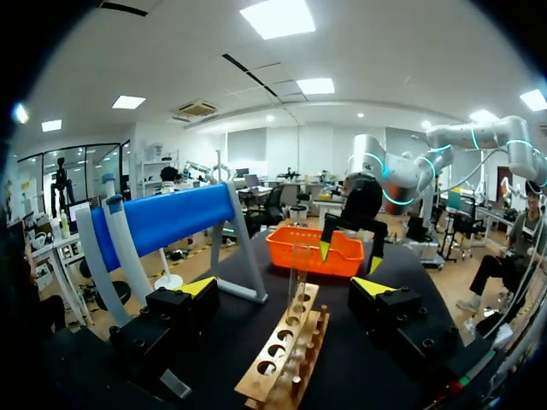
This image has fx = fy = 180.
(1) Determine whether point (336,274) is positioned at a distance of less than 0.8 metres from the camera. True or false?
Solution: true
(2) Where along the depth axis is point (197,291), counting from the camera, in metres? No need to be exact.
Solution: 0.09 metres from the camera.
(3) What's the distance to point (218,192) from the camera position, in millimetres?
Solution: About 318 millimetres.
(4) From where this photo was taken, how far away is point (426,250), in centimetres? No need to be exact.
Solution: Somewhere near 164 centimetres.
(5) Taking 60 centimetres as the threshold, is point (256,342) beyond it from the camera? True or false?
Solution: false
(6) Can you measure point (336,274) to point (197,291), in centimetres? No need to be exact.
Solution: They're about 47 centimetres apart.
